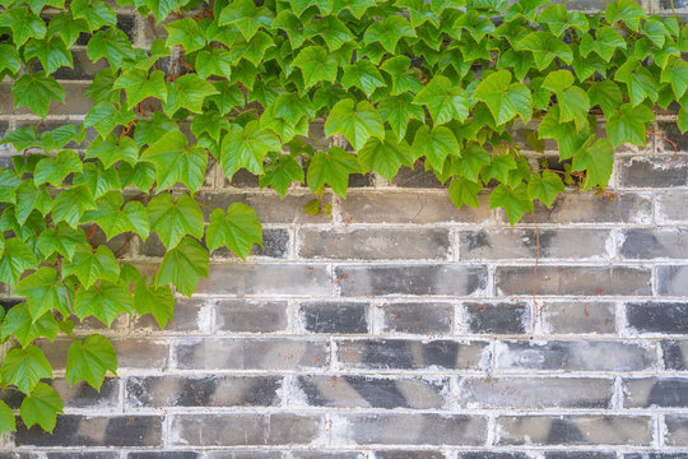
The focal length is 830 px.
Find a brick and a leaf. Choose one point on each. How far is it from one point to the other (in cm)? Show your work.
Brick: at (575, 356), depth ≈ 127.7 cm
Leaf: at (177, 161), depth ≈ 115.6 cm
Gap in the image plane ≈ 65.4 cm
Depth gap = 127.7 - 115.6 = 12.1 cm
Straight-line distance = sqrt(gap in the image plane^2 + depth gap^2) = sqrt(65.4^2 + 12.1^2) = 66.5 cm
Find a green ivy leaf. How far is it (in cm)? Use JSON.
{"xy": [184, 267], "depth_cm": 122.0}
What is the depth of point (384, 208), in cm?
127.3
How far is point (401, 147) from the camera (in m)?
1.198
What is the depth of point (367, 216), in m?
1.273
